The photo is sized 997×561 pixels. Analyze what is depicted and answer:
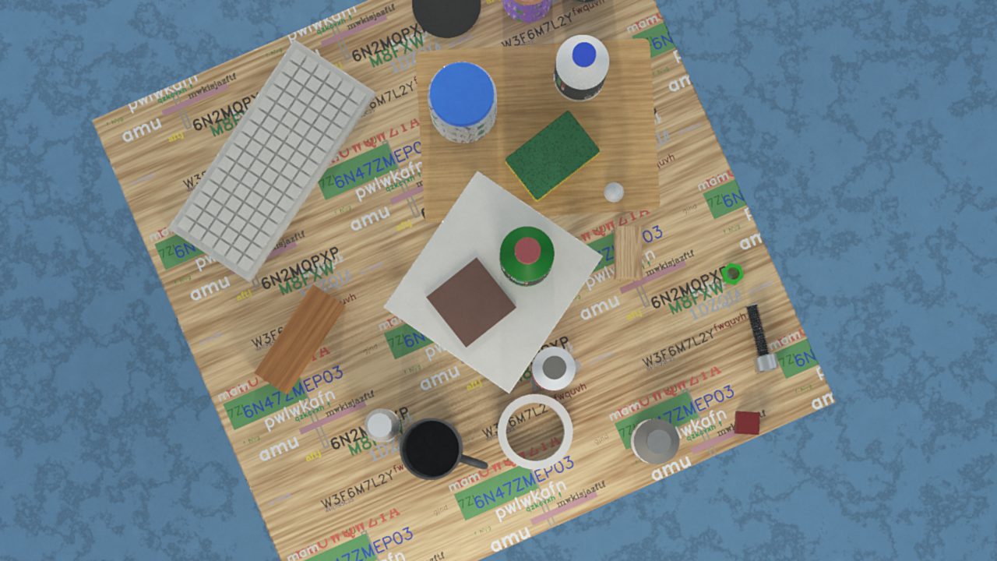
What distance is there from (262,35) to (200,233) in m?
0.727

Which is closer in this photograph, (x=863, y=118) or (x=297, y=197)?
(x=297, y=197)

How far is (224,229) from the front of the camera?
2713 mm

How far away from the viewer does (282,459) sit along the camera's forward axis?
2.705 metres

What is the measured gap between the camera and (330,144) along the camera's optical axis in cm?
271.8

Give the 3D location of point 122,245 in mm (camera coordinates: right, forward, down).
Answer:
(-607, 3329, -57)

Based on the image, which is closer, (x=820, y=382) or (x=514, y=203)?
(x=514, y=203)

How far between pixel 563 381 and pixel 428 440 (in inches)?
8.31

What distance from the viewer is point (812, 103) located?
3.345 m

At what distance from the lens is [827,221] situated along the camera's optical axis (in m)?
3.331

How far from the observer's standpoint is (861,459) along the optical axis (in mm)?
3303

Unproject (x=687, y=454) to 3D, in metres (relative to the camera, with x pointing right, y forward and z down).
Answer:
(0.248, 2.705, 0.229)

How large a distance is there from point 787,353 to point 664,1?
2.800ft

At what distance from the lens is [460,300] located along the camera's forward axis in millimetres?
2516

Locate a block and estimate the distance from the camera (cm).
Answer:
(300, 339), 267.2 cm

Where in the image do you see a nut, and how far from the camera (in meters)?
[738, 270], 2.709 meters

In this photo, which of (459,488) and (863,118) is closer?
(459,488)

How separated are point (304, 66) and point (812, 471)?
44.10 inches

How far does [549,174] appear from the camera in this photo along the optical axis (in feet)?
8.861
